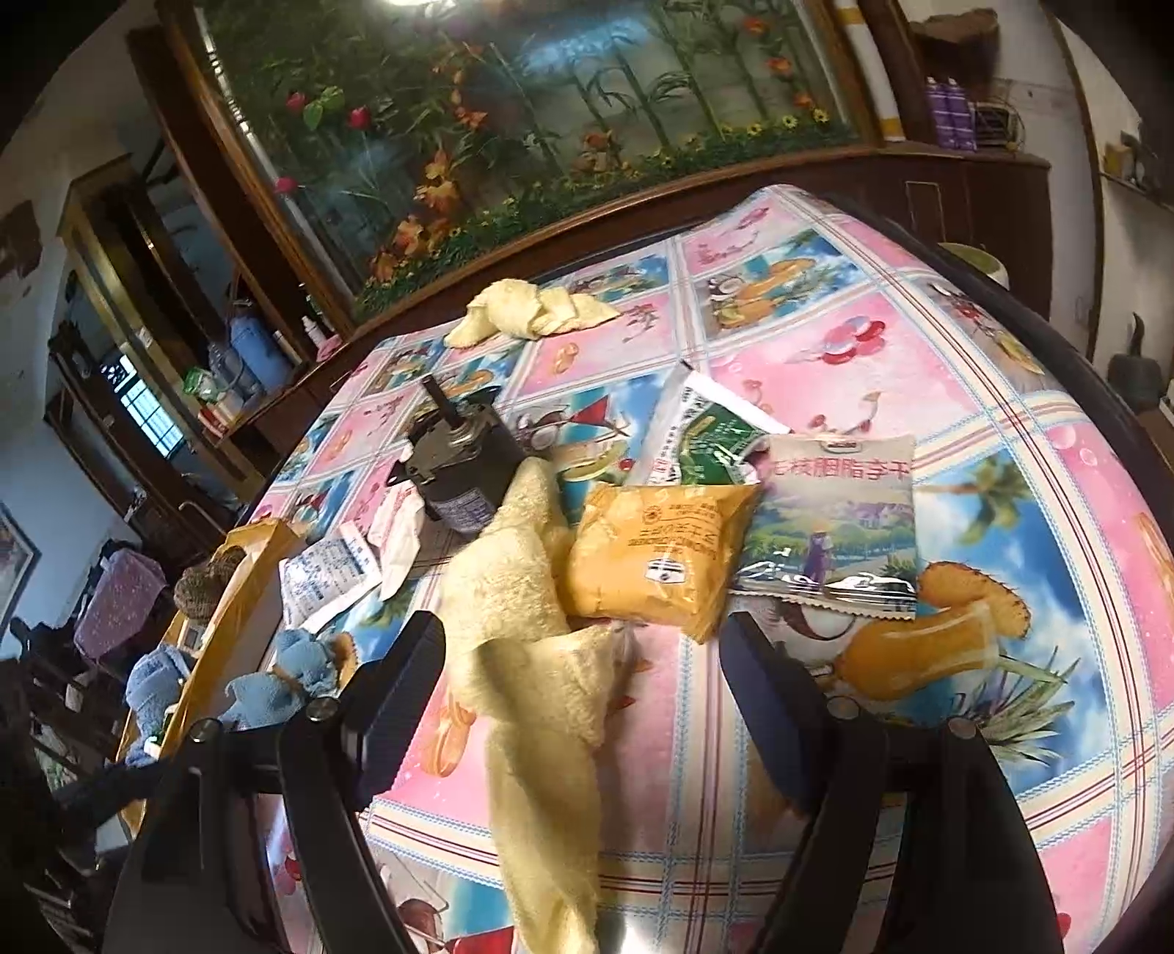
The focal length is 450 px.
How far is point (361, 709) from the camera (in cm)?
7.3
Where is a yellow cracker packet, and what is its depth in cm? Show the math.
Position in the image: (654, 555)
Edge pixels: (641, 619), (670, 486)
Span in pixels = √((670 - 641)² + (619 - 486)²) = 136 px
Real span ≈ 5.1 cm
Distance = focal length × real span / span in pixels = 450 × 5.1 / 136 = 16.9 cm
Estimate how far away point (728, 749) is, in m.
0.12
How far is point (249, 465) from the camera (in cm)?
181.9
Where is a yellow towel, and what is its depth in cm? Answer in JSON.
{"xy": [544, 680], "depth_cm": 13.3}
